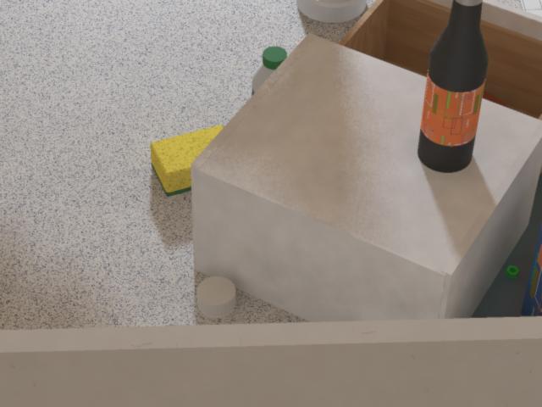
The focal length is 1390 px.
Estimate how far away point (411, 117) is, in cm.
156.8
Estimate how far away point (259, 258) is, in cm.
154.5
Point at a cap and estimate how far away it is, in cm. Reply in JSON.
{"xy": [216, 297], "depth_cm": 156.6}
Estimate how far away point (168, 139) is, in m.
1.720
